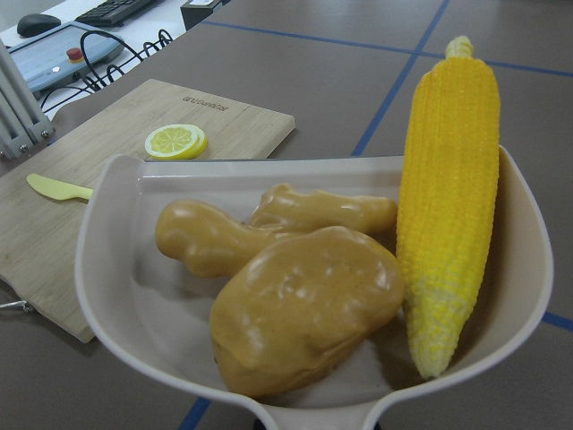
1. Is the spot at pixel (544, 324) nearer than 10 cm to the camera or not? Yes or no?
no
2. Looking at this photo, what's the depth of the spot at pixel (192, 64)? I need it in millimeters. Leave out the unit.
649
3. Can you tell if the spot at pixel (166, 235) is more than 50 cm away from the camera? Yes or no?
no
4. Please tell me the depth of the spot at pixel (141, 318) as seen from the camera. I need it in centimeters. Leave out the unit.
21.4
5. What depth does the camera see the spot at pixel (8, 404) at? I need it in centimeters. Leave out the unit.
29.7
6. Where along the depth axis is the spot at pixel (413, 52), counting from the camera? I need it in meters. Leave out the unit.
0.622
